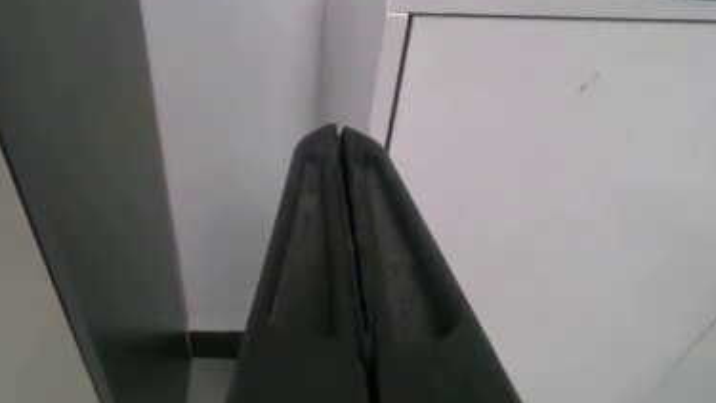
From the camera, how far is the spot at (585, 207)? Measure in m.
0.302
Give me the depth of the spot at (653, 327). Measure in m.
0.394
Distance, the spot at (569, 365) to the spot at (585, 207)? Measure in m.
0.160
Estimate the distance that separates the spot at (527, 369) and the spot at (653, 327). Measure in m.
0.078
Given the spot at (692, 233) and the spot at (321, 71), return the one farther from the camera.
spot at (321, 71)
